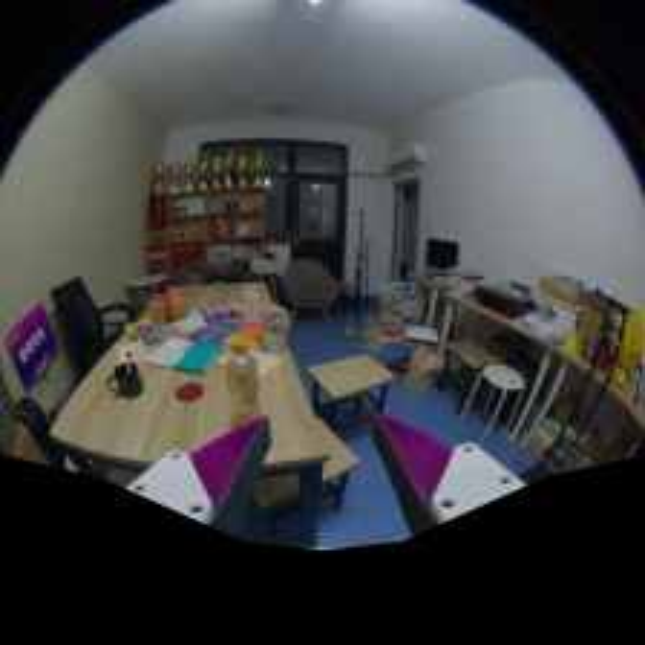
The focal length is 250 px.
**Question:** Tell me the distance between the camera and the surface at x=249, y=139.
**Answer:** Approx. 2.98 m

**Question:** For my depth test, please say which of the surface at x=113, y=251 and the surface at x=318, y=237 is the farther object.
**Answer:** The surface at x=318, y=237

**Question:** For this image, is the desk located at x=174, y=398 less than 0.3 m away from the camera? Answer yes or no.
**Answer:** No

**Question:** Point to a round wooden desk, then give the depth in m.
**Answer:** Not in the image

